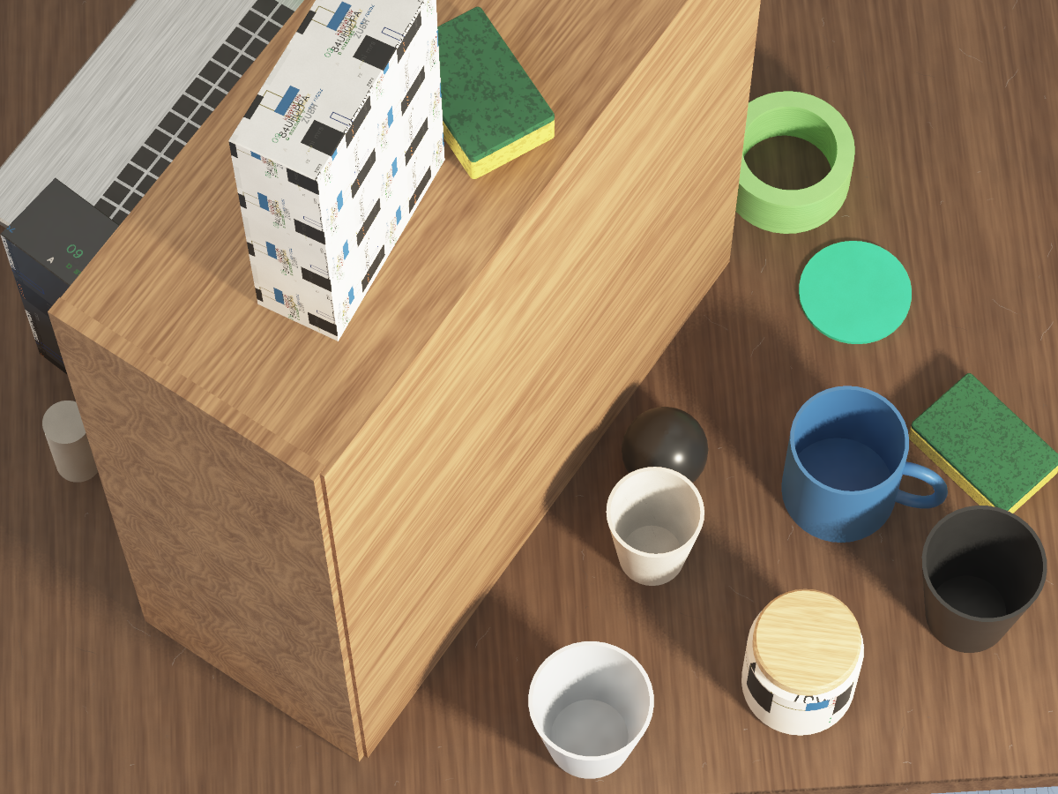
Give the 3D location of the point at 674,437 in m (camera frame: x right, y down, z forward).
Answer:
(0.111, 0.031, 2.474)

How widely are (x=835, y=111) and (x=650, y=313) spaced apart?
0.27 m

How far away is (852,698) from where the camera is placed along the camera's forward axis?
2.44 metres

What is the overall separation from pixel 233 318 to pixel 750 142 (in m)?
0.76

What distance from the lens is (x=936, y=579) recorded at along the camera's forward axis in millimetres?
2474

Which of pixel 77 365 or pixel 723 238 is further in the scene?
pixel 723 238

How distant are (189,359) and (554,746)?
51.6 centimetres

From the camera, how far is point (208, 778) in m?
2.43

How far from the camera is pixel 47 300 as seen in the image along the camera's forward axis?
2440mm

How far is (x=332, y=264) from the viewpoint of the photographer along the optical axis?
6.218ft

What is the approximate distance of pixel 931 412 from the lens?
2.52m

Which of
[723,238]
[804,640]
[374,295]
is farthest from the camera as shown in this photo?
[723,238]

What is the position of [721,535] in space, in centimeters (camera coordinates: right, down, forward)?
(14.9, 10.7, 251.2)

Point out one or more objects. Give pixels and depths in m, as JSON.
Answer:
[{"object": "mug", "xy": [850, 465], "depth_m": 2.532}]

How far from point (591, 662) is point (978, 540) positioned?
30.8 centimetres

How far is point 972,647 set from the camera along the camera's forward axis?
8.046ft

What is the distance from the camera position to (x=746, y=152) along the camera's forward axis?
8.686 feet

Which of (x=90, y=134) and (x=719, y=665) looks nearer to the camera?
(x=719, y=665)
